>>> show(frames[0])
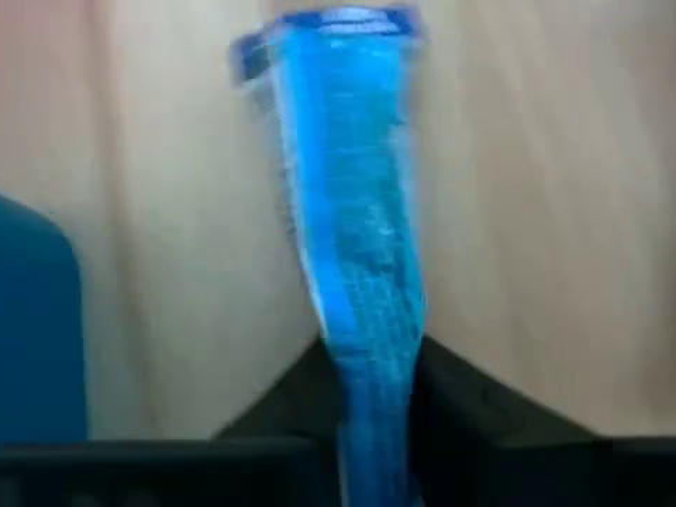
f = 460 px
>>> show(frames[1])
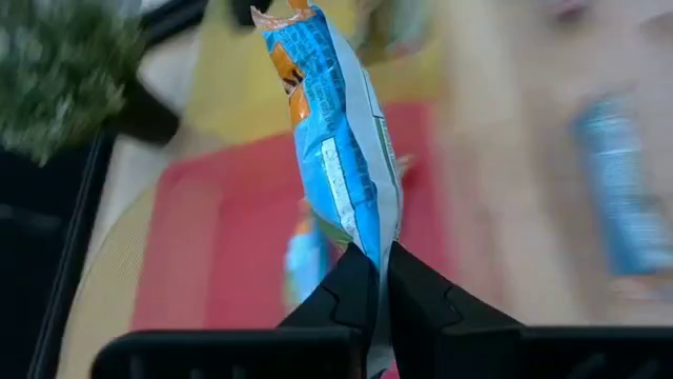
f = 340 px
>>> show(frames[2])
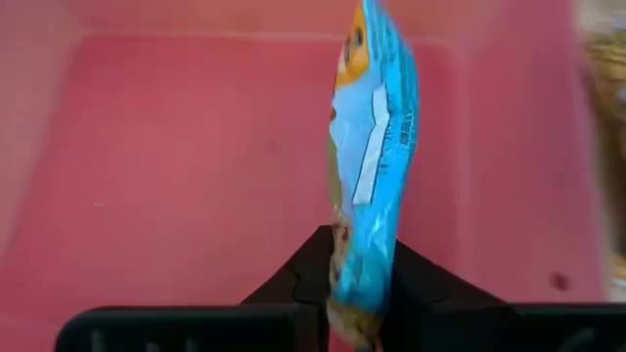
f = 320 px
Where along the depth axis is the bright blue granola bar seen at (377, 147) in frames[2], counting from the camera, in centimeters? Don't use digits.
Seven centimetres.
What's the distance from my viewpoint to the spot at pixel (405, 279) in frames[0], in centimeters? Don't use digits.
Eight centimetres.
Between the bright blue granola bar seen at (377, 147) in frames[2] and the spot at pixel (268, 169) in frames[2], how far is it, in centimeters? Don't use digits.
Nine centimetres.
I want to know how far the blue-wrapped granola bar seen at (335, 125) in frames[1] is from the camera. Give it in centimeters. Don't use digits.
Ten centimetres.
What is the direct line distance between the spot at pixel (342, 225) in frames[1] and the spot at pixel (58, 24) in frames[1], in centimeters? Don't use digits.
Thirty-four centimetres.
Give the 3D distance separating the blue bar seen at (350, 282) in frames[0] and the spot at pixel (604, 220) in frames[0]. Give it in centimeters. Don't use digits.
Seven centimetres.
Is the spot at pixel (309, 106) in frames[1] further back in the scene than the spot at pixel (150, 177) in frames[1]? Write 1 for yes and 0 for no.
0
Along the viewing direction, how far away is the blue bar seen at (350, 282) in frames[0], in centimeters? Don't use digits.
Eight centimetres.
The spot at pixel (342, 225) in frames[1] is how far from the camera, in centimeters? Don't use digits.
Nine centimetres.
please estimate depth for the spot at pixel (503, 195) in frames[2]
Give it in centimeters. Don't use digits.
Fourteen centimetres.
